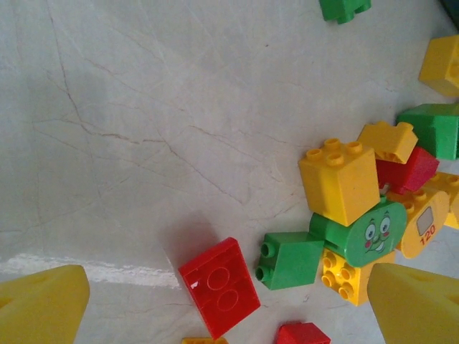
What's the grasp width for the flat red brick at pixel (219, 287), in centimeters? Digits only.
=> 3.2
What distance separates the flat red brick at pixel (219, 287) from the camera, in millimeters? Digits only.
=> 143
